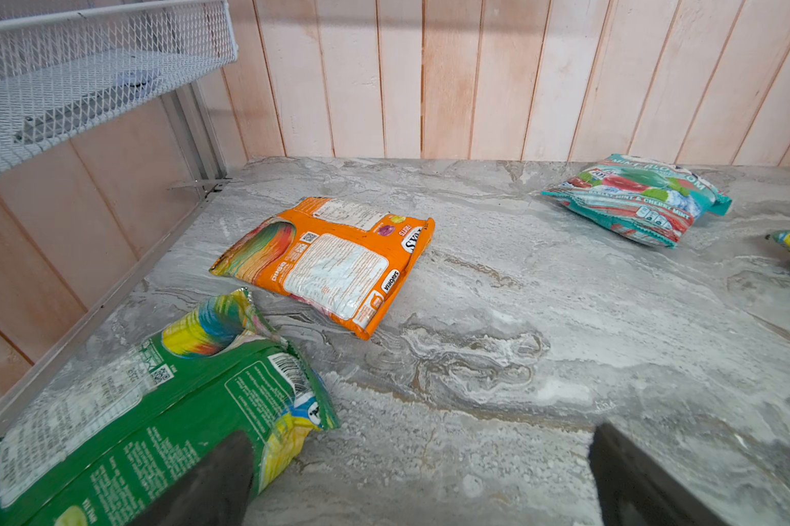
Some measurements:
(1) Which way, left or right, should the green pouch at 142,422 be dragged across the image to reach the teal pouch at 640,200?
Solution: right
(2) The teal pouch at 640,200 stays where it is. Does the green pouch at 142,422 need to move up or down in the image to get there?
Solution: up
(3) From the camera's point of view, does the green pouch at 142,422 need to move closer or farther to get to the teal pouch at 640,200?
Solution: farther
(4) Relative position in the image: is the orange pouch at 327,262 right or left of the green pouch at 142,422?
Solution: right
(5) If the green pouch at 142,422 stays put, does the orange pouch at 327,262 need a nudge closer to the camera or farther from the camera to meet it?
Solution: closer
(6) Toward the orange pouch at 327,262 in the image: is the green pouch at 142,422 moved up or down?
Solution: up
